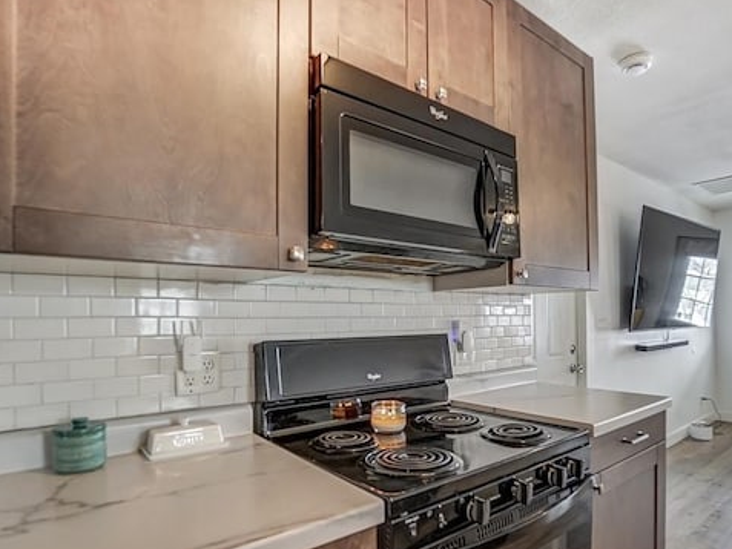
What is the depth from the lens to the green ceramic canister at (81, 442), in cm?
106.8
